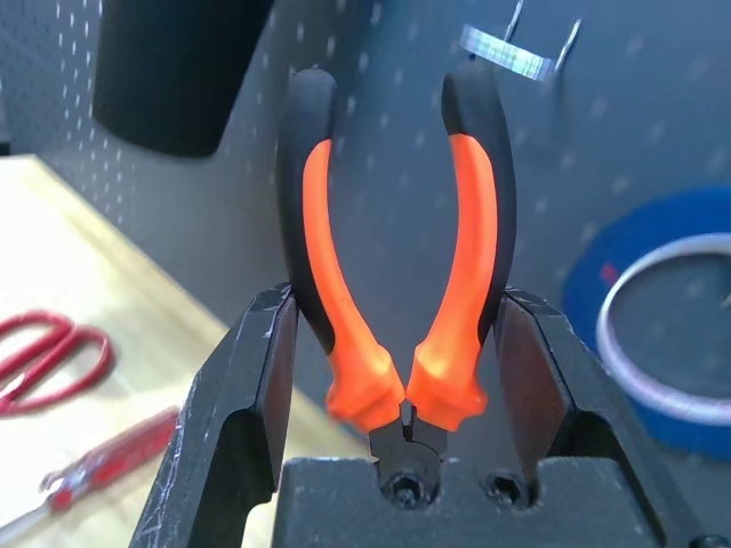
Operator: What's the range from the camera to the orange-and-black pliers @ x=323, y=240 (meters)?
Robot: 0.13 metres
Operator: Guess how far the point at x=87, y=399 is from the lens. I need it in meters.
Robot: 0.33 metres
Operator: Which is at a greater distance from the camera, the point at x=661, y=442 or the point at x=166, y=498?
Robot: the point at x=661, y=442
Operator: Which of the point at x=660, y=252 and the point at x=93, y=335 is at the greater distance from the camera?
Robot: the point at x=93, y=335
Operator: what is distance of the point at x=336, y=62 to the camera
I need it in meters.
Robot: 0.26 metres
Operator: How far do you reckon the point at x=93, y=335 is from the orange-and-black pliers @ x=323, y=240 (meters)?
Robot: 0.33 metres
Operator: What is the distance between the camera and the point at x=406, y=412 (meters)?
Robot: 0.14 metres
Operator: Measure the straight-line distance from the point at x=661, y=442 to the point at x=406, y=412. I need it in meters.
Robot: 0.15 metres
